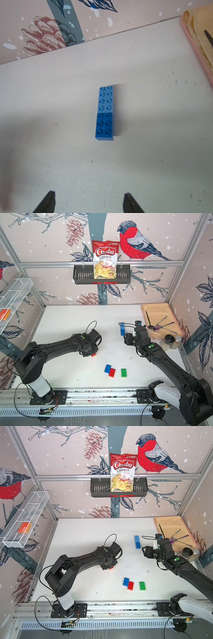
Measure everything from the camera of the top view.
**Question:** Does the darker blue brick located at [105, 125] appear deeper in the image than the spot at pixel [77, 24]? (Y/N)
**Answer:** N.

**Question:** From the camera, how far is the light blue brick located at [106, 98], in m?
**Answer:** The depth is 0.238 metres.

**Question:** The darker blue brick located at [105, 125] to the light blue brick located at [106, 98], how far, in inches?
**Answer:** I get 2.0 inches.

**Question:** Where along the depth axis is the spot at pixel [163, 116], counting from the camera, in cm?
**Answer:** Somewhere near 24.0 centimetres.

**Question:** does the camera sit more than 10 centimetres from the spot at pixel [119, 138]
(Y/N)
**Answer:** Y.

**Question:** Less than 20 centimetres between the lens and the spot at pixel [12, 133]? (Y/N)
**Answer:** N.

